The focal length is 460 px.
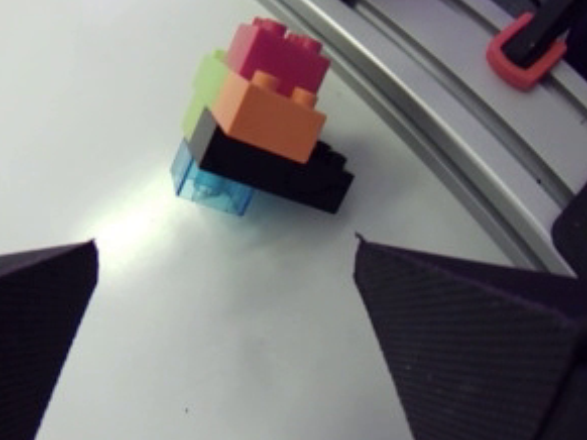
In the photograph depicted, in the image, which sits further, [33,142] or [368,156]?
[33,142]

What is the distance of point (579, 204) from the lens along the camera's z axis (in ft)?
0.514

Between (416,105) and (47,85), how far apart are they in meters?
0.233

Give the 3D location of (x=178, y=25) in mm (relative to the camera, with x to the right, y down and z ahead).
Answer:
(-73, -124, 269)

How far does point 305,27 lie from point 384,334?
185 mm

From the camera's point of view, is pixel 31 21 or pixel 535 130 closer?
pixel 535 130

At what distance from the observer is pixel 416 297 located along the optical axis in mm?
93

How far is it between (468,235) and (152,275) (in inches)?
5.93

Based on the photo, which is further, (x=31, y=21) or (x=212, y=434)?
(x=31, y=21)

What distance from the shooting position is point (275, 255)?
0.212 metres

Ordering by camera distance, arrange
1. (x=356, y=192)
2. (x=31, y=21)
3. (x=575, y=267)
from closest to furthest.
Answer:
1. (x=575, y=267)
2. (x=356, y=192)
3. (x=31, y=21)

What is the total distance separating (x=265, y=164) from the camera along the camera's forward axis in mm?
176

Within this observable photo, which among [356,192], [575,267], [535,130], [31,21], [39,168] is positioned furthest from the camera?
[31,21]

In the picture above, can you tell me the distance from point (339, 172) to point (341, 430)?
110mm

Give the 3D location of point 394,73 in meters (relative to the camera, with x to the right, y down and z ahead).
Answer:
(0.046, -0.062, 0.192)

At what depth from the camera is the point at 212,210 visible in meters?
0.222

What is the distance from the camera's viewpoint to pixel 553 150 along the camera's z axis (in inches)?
6.75

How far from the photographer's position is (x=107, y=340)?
0.670 ft

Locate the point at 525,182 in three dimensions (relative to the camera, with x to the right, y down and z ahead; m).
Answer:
(0.095, -0.011, 0.169)

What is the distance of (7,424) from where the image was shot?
66mm

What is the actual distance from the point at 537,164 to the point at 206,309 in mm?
158

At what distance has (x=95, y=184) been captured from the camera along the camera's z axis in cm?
23.4

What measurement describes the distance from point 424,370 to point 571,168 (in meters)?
0.129
